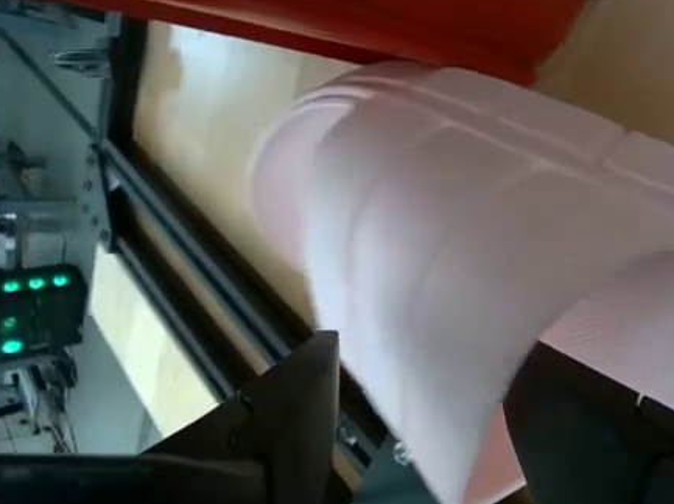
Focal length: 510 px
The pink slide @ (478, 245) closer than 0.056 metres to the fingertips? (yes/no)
Yes.
